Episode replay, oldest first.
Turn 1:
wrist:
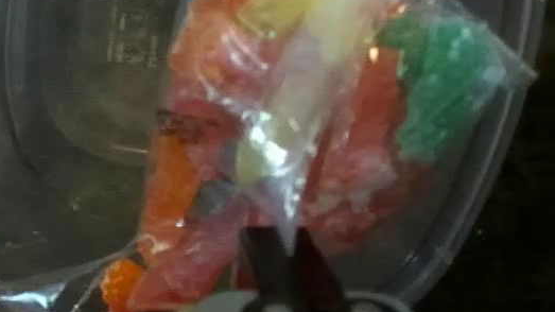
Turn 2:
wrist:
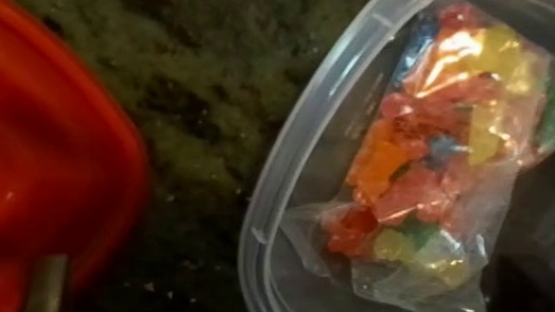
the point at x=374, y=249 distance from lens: 33.1 cm.
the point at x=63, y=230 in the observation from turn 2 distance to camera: 33.0 cm.
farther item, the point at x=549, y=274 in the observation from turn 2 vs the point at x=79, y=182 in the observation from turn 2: The point at x=79, y=182 in the observation from turn 2.
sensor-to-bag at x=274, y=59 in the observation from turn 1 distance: 16.7 cm.
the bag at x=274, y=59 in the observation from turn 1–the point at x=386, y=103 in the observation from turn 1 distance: 2.5 cm.
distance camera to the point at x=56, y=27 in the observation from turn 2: 30.7 cm.
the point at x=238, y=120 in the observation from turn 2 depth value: 33.6 cm.
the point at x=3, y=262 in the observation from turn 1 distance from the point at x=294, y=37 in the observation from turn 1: 10.8 cm.
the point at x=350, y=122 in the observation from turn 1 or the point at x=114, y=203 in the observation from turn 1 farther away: The point at x=114, y=203 in the observation from turn 1.
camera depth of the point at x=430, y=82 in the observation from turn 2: 32.2 cm.
